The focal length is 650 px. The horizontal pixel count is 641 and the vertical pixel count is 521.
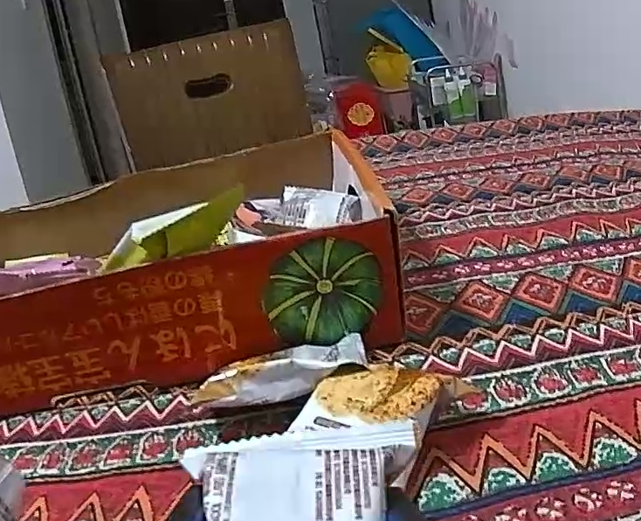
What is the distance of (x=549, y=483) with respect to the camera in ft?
0.702

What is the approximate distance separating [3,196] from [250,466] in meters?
3.037

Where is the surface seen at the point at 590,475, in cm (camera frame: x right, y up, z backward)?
(10.0, -7.5, -21.3)

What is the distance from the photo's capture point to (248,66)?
128.7 cm

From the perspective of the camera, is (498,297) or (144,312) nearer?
(144,312)

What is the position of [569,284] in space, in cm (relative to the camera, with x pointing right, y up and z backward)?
(14.4, -1.1, -35.8)

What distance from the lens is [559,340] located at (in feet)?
0.998

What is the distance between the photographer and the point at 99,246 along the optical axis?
0.522 metres

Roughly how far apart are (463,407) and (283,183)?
0.291 m

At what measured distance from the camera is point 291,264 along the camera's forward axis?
302mm

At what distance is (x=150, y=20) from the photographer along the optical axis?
457.4cm

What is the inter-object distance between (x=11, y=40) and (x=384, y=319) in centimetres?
309.5

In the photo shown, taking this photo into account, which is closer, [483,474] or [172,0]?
[483,474]

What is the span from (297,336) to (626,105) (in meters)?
1.147

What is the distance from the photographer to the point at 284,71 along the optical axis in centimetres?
129.7

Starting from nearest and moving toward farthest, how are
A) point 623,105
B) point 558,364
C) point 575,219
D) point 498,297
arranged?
point 558,364 → point 498,297 → point 575,219 → point 623,105

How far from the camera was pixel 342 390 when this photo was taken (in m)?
0.250

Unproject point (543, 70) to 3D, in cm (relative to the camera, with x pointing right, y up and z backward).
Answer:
(60.6, 53.2, -166.0)

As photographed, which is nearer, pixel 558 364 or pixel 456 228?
pixel 558 364

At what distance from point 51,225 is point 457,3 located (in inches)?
91.17

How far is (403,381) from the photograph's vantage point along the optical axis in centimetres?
24.2

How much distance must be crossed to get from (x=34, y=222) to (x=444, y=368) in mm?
371

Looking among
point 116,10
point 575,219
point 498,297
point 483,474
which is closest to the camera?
point 483,474
